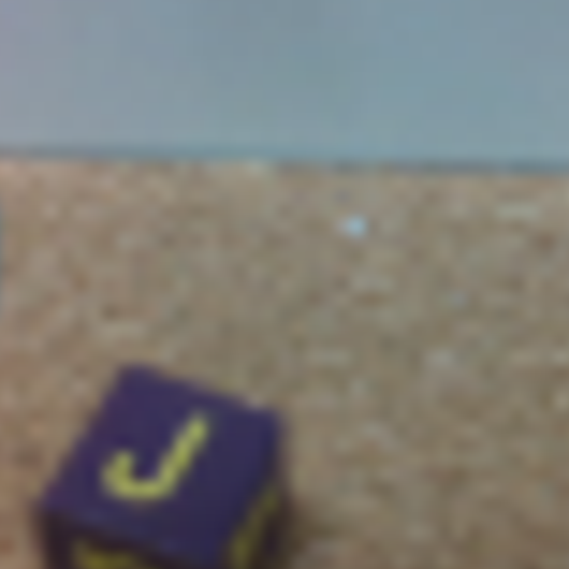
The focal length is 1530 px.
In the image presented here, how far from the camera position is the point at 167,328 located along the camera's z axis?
34.5 cm

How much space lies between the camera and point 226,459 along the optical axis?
28.2 cm

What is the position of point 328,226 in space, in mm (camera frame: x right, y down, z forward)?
(10, -14, 365)

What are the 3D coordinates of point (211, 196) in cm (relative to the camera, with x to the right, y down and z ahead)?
(-1.8, -2.1, 37.2)

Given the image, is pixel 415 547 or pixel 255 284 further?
pixel 255 284

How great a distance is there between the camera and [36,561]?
1.007ft

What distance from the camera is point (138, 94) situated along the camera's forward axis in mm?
378

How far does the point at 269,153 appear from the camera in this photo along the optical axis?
0.38m

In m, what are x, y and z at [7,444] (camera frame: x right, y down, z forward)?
(-0.058, 0.034, 0.325)

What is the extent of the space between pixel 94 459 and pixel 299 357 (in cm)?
6.9

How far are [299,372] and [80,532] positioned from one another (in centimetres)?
7.5

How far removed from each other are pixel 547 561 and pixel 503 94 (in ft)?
0.40

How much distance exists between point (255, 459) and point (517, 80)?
0.436 ft

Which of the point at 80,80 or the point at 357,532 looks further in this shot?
the point at 80,80

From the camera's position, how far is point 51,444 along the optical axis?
32.5 centimetres

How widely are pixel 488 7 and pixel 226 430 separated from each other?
0.13m

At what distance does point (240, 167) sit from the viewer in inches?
14.90

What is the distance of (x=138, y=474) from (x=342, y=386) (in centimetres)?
6.7

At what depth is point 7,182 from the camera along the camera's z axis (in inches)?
14.85

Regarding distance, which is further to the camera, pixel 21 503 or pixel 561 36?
pixel 561 36

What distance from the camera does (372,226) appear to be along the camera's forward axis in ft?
1.20
